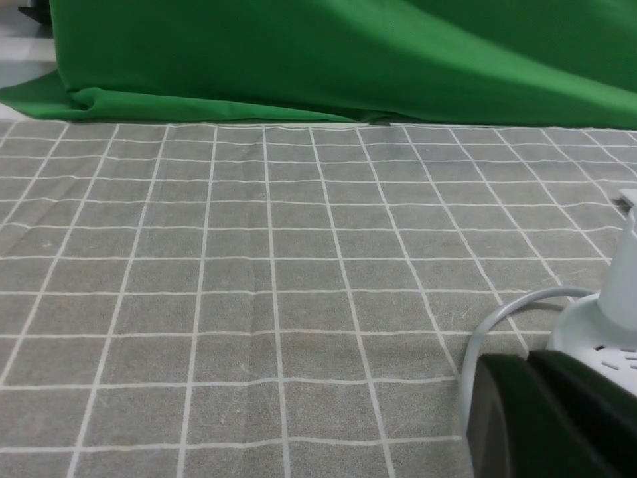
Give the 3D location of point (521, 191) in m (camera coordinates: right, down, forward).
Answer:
(0.172, -0.040, 0.520)

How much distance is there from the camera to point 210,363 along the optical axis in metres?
0.334

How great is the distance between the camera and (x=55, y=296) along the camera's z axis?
0.377 meters

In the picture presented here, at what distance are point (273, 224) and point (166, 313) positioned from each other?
124 mm

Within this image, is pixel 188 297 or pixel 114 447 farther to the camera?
pixel 188 297

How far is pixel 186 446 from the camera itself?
0.941 ft

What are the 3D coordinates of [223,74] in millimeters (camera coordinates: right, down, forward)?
(-97, -168, 611)

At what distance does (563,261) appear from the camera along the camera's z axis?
0.433 meters

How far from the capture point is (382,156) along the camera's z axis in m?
0.571

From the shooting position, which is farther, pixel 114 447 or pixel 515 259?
pixel 515 259

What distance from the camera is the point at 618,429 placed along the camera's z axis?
0.089m

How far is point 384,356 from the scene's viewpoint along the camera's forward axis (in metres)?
0.345

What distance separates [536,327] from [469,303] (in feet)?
0.138

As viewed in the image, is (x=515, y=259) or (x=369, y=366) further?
(x=515, y=259)

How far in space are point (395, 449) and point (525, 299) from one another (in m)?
0.153

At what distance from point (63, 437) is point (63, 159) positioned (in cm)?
32.2

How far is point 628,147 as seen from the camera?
0.609 meters

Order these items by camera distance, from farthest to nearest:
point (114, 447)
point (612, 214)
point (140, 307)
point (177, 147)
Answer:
point (177, 147) > point (612, 214) > point (140, 307) > point (114, 447)

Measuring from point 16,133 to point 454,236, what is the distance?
0.430m

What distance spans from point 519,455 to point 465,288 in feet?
1.054

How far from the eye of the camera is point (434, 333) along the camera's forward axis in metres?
0.363

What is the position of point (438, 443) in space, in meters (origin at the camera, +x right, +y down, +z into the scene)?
(0.059, 0.100, 0.296)

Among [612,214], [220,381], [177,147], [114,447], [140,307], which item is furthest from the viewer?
[177,147]
